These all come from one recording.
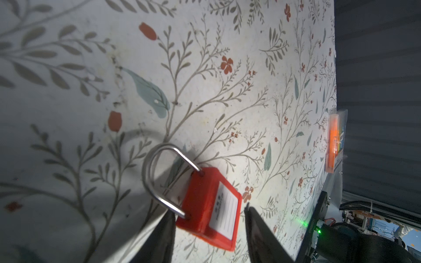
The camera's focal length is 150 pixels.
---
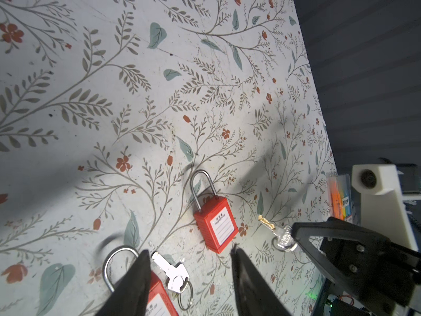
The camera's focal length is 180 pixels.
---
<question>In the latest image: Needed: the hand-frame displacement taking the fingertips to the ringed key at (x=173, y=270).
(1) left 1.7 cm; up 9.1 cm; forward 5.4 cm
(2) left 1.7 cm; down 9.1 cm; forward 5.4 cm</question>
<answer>(2) left 1.7 cm; down 9.1 cm; forward 5.4 cm</answer>
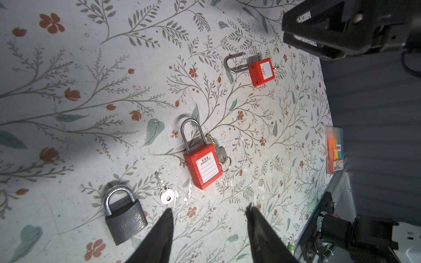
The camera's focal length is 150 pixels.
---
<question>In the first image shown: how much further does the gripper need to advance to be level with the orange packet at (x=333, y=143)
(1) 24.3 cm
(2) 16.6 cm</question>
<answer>(1) 24.3 cm</answer>
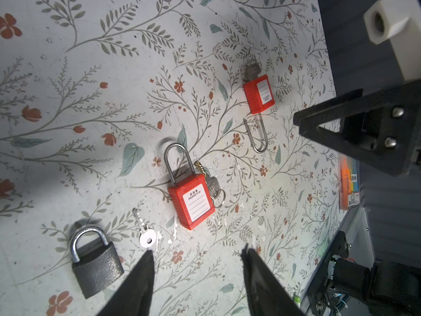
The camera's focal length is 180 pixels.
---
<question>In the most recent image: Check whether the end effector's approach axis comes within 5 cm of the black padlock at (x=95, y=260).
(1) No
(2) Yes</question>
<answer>(1) No</answer>
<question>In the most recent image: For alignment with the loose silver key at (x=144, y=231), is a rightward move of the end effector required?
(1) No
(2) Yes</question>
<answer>(1) No</answer>
